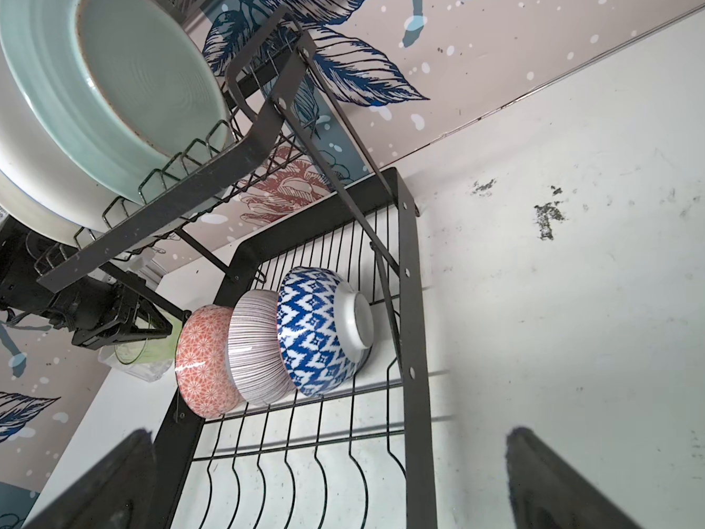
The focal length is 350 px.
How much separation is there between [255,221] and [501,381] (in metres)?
0.599

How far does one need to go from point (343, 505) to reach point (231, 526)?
0.384ft

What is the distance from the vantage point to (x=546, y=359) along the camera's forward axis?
0.939 feet

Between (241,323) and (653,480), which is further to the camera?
(241,323)

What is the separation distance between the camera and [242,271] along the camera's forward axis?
54.2cm

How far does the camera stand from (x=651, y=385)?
24.5 cm

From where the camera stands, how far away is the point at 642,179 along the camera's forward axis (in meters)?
0.330

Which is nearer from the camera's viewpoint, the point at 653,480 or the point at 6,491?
the point at 653,480

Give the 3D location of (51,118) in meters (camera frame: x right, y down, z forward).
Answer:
(-0.183, -0.083, 0.198)

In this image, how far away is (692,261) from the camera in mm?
273

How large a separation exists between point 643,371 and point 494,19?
1.418 feet

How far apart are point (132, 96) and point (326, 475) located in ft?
1.056

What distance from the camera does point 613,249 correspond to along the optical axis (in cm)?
30.8

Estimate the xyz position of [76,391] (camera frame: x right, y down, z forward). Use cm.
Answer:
(-57.5, 24.6, 71.4)

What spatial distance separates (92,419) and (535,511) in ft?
2.577

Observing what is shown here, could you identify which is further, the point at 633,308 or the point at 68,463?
the point at 68,463

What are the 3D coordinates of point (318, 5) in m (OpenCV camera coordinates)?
(-0.050, -0.342, 0.476)

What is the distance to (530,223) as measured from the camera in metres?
0.366

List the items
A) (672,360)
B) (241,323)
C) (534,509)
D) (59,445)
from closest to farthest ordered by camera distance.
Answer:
(534,509)
(672,360)
(241,323)
(59,445)

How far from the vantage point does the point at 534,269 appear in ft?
1.102

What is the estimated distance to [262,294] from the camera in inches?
14.16

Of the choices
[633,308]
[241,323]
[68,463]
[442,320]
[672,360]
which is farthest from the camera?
[68,463]

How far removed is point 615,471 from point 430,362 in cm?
14.1
